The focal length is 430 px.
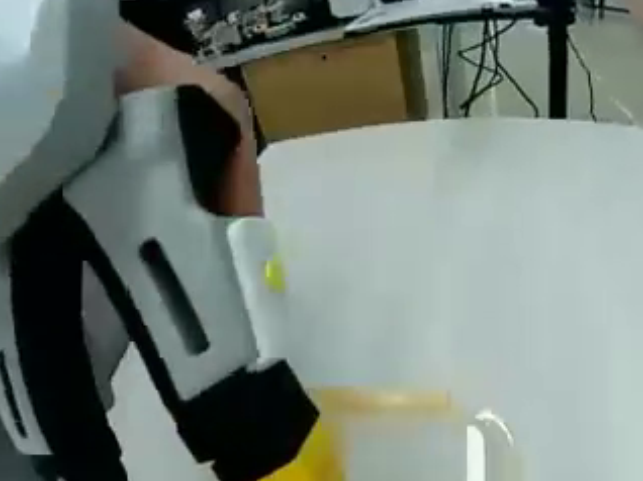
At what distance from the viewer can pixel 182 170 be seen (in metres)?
0.086

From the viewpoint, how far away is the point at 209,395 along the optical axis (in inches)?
3.36

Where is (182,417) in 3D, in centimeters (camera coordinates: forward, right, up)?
(8.7, -3.3, -3.7)

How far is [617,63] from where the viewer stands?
3132 millimetres

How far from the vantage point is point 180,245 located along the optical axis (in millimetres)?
85

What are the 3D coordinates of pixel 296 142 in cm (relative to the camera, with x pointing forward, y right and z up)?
(60.2, -4.0, 14.1)

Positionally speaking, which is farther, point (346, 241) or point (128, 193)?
point (346, 241)

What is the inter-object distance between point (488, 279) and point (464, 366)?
3.08 inches

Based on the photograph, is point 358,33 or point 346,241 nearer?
point 346,241

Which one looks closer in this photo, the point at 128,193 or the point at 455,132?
the point at 128,193

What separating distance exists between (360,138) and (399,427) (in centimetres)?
41.4

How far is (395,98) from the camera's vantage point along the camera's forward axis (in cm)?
186.1

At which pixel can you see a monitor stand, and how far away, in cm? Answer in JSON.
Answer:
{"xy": [559, 33], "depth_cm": 62.8}

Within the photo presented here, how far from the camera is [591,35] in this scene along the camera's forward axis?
4.071m

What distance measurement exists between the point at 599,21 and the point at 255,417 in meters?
7.140

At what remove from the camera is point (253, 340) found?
0.289 feet

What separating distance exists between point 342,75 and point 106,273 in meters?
1.941

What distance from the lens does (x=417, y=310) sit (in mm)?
279
